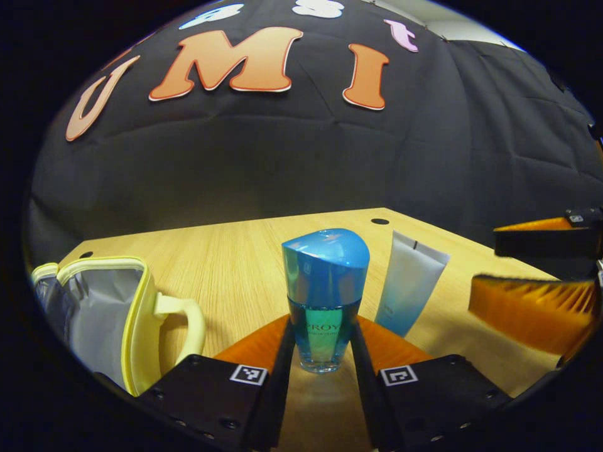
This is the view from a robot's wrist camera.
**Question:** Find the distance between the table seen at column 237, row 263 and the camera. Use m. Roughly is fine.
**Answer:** 0.33 metres.

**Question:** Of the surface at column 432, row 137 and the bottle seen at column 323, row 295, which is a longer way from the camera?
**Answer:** The surface at column 432, row 137.

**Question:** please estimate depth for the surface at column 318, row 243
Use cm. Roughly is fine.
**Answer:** 9 centimetres.

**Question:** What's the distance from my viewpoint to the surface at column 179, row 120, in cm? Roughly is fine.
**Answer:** 37 centimetres.

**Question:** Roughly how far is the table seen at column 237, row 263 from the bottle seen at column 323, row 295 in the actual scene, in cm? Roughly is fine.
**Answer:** 27 centimetres.

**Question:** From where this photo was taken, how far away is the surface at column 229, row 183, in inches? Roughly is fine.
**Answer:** 20 inches.

